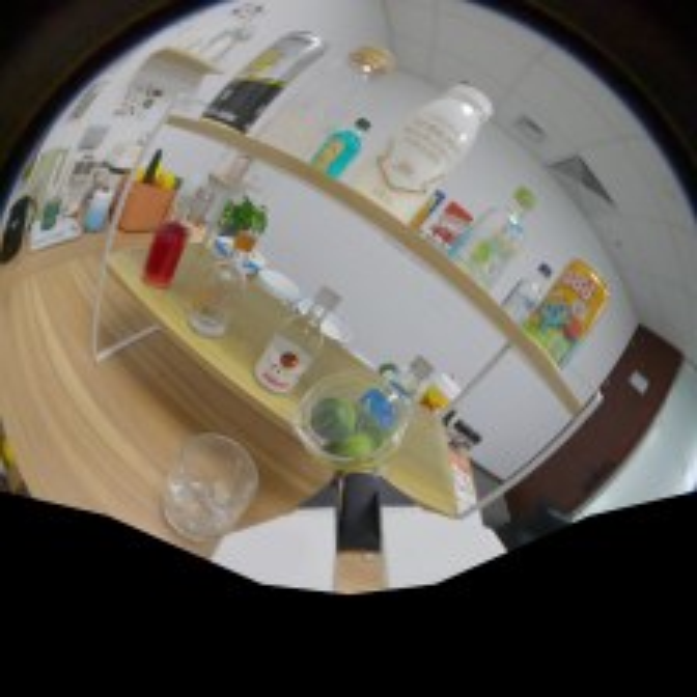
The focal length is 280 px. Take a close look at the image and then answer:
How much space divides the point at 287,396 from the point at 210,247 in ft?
1.719

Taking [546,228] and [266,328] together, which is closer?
[266,328]

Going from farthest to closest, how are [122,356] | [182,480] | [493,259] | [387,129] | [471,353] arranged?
[471,353], [387,129], [122,356], [493,259], [182,480]

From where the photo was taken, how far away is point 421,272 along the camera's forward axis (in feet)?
6.149

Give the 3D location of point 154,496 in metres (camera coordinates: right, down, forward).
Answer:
(-0.209, 0.157, 0.201)

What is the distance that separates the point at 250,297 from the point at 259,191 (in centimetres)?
174.1

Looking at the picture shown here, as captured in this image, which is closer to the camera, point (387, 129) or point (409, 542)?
point (409, 542)

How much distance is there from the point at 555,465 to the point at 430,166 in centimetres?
303.2

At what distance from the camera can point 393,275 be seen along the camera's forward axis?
75.39 inches

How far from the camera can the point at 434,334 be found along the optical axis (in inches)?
79.78

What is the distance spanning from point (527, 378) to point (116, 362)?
2595mm

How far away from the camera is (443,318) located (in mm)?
1972

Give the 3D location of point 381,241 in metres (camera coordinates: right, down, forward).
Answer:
(0.233, -0.787, 1.840)

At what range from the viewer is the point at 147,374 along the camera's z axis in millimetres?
313

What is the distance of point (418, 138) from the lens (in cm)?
13.6

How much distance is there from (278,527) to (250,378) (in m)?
0.162

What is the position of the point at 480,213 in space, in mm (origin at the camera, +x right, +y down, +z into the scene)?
(967, -1007, 1635)

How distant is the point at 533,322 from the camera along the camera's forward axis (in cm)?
18.7

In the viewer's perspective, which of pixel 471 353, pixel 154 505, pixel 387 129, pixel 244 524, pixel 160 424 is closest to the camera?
pixel 154 505

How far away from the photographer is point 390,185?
15.2 cm

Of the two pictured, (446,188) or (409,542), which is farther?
(446,188)

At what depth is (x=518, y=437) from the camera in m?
2.243

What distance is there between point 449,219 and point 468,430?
61.62 inches
